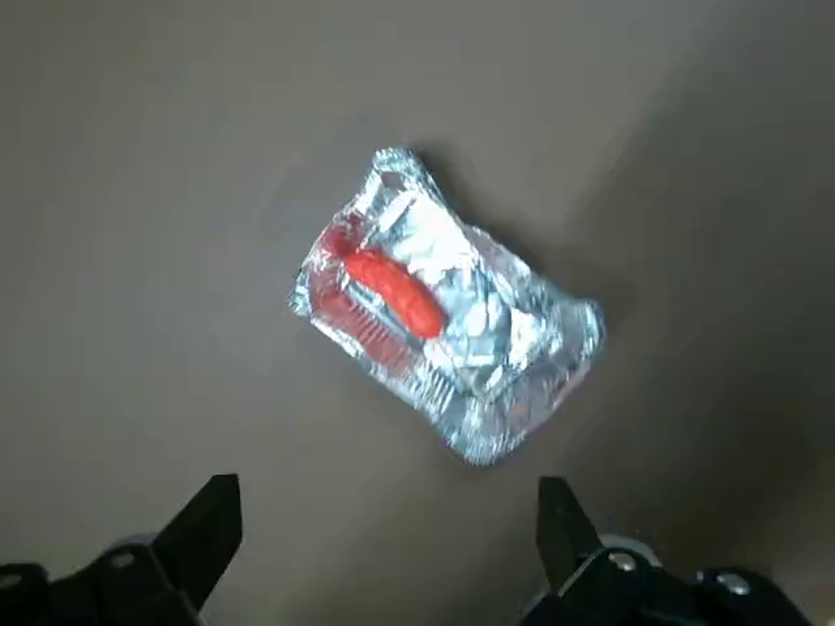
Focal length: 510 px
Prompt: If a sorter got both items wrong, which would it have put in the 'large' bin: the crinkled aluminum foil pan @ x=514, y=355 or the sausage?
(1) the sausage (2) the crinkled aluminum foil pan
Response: 1

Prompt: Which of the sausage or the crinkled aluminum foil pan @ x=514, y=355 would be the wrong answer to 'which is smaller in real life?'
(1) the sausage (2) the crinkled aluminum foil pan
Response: 2

